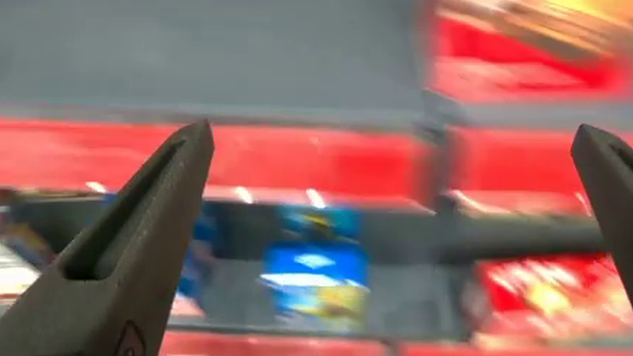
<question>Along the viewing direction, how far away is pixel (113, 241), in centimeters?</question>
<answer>around 9.0 cm</answer>
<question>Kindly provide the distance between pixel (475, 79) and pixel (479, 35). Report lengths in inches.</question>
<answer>around 1.1 in</answer>
